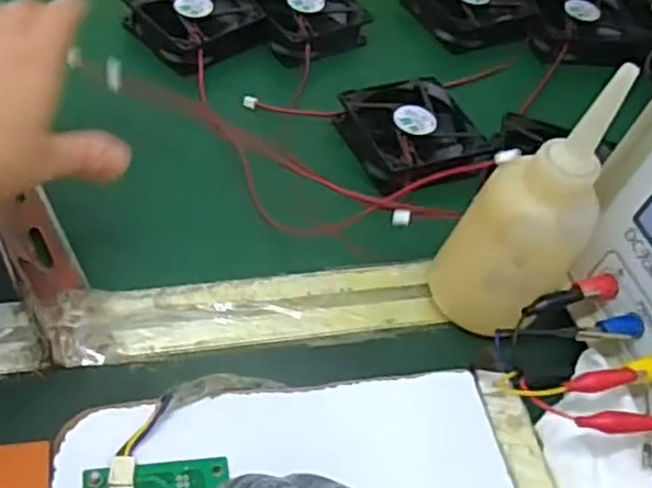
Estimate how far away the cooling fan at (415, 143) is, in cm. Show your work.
Edges: (339, 96), (494, 151)
Actual size ~ 11.3 cm
Size in the image = sqrt((494 - 339)**2 + (151 - 96)**2) = 164 px
Focal length ~ 720 px
Distance = focal length * actual size / size in the image = 720 * 11.3 / 164 = 49.6 cm
